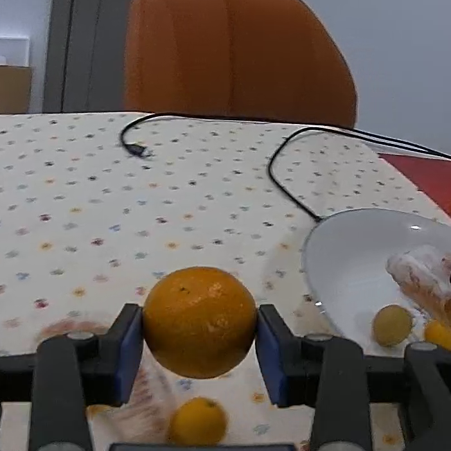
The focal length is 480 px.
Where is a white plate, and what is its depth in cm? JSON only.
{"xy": [347, 250], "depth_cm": 34.1}
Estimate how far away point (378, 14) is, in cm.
126.6
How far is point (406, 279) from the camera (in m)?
0.202
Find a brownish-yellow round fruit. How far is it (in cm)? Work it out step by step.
Position in the image: (198, 313)
Opposite edges: (199, 267), (199, 378)
Apparent size = 378 − 267 = 111 px
Real size ≈ 3.4 cm
Distance = focal length × real size ÷ apparent size = 480 × 3.4 ÷ 111 = 14.7 cm
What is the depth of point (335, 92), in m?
0.801
